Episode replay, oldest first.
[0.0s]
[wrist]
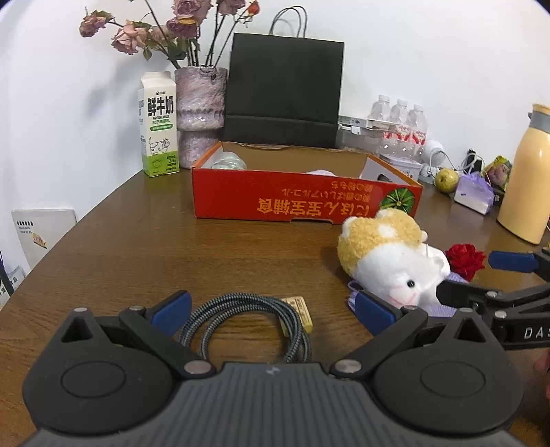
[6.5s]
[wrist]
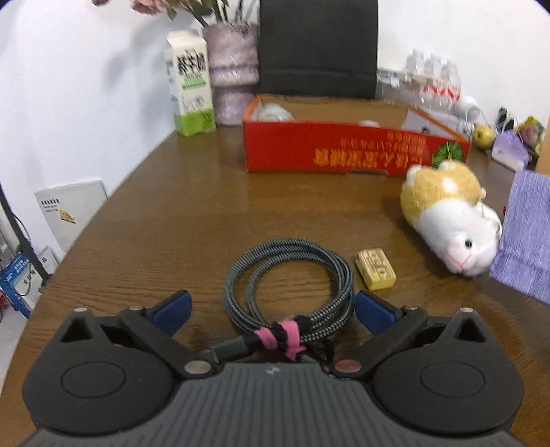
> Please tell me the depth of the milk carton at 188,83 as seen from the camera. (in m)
~0.429 m
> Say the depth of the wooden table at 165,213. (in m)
~0.264 m
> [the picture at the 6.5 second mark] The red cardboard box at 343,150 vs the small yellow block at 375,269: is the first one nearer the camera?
nope
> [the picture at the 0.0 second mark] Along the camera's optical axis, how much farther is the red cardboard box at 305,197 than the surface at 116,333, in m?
~0.251 m
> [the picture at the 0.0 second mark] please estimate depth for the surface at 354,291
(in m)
~0.228 m
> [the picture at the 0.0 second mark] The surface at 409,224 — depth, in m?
~0.239 m
